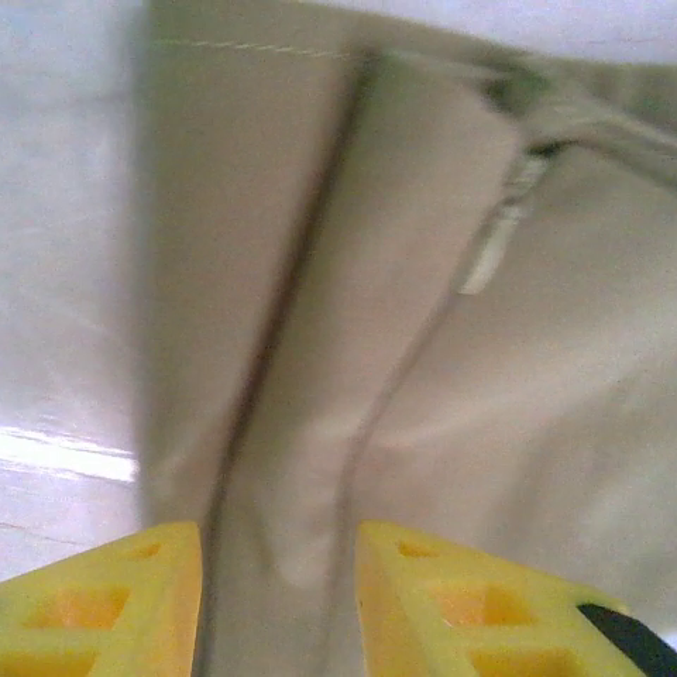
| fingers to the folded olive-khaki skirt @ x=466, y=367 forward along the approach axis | 4.5 centimeters |
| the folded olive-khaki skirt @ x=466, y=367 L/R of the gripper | right |
